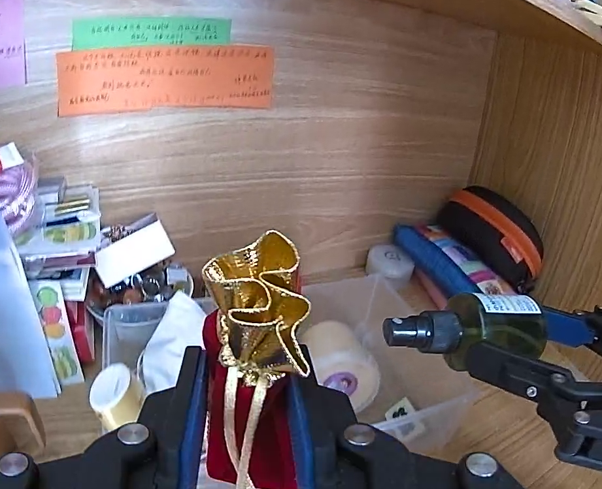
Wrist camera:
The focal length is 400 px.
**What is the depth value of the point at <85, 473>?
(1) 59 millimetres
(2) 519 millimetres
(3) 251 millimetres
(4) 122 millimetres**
(1)

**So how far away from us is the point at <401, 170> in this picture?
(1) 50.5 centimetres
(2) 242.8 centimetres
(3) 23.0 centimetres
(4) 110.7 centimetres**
(1)

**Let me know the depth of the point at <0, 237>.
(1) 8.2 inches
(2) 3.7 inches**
(1)

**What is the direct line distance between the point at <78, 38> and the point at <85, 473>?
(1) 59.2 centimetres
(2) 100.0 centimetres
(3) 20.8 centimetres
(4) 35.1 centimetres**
(4)

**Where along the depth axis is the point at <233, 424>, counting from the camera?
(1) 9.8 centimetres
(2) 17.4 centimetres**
(1)

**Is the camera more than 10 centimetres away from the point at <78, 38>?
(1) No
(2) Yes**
(2)

